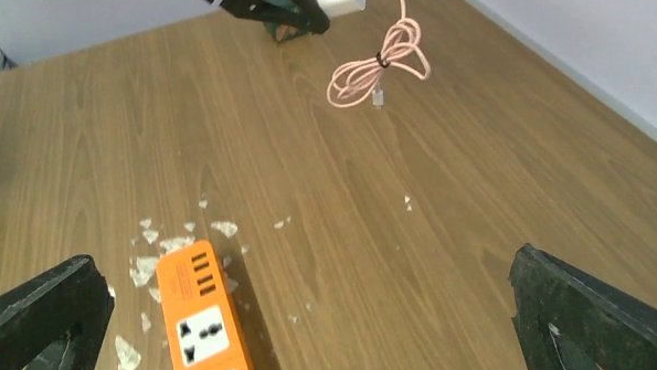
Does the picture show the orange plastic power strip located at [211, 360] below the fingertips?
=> yes
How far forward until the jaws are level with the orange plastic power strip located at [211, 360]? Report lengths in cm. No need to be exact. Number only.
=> 13
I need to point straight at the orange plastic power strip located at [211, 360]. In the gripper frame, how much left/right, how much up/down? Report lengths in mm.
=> left by 68; down by 205
